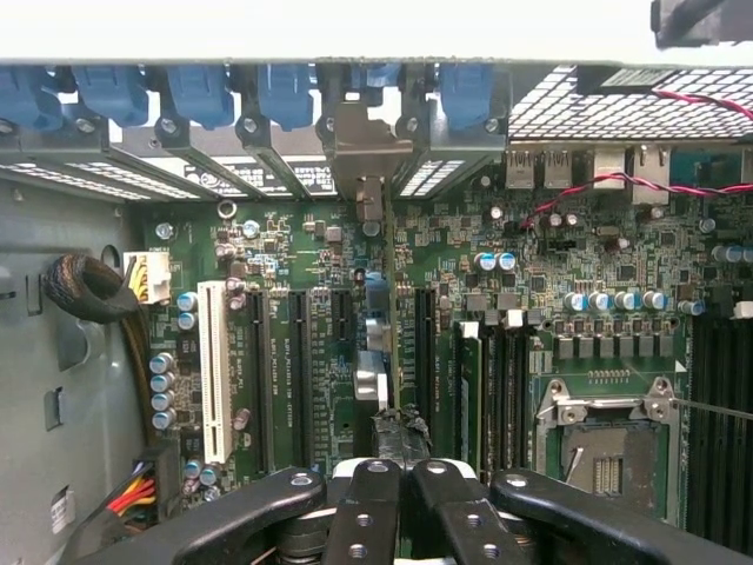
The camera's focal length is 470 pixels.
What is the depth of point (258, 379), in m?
0.229
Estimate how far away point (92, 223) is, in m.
0.193
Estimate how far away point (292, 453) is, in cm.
23.3
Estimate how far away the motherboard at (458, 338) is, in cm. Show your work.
True size ≈ 27.3 cm
Edges: (151, 328), (691, 347)
Size in pixels = sqrt((691 - 151)^2 + (347 - 328)^2) = 540 px
Distance from the camera = focal length * true size / size in pixels = 470 * 27.3 / 540 = 23.8 cm
